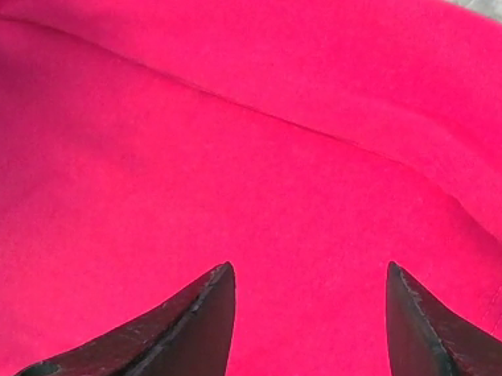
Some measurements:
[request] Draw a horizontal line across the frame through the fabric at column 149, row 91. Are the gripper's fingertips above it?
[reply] no
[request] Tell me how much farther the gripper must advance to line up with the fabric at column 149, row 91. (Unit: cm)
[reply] 14.1 cm
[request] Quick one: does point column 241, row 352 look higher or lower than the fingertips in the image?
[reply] lower
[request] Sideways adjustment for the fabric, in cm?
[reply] 8.8 cm left
